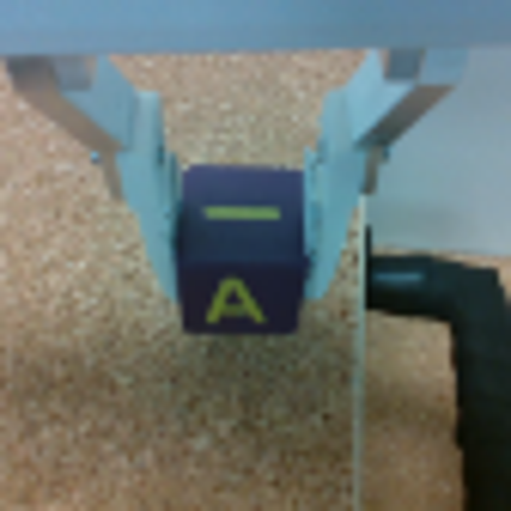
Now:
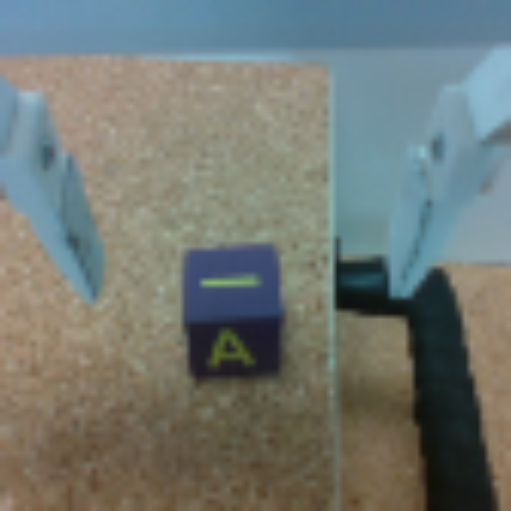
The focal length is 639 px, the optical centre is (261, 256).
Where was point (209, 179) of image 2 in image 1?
[223, 158]
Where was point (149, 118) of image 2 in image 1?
[159, 89]
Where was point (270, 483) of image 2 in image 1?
out of view
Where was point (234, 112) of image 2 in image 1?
[255, 83]
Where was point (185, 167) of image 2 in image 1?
[196, 144]
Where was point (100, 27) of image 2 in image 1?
out of view
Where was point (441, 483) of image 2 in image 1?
out of view
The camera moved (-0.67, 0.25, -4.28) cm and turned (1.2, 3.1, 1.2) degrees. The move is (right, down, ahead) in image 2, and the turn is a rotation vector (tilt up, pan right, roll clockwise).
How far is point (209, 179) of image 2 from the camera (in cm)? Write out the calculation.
Same point in image 1: (223, 158)
Lens distortion: small
Without the rotation = (223, 158) rotated by (-1.2, -3.1, -1.2) degrees = (186, 172)
Disparity in x = 186 - 209 = -23 px
Pixels from centre = 186 - 261 = -75 px
Depth = (focal length * move right - pixels from centre * move ahead) / disparity = (639 * (-0.67) - (-75) * (-4.28)) / (-23) = (-428.13 - 321) / (-23) = -749.13 / (-23) = 32.6 cm
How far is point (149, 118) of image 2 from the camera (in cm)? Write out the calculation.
Same point in image 1: (159, 89)
Lens distortion: small
Without the rotation = (159, 89) rotated by (-1.2, -3.1, -1.2) degrees = (120, 104)
Disparity in x = 120 - 149 = -29 px
Pixels from centre = 120 - 261 = -141 px
Depth = (focal length * move right - pixels from centre * move ahead) / disparity = (639 * (-0.67) - (-141) * (-4.28)) / (-29) = (-428.13 - 603.48) / (-29) = -1031.61 / (-29) = 35.6 cm
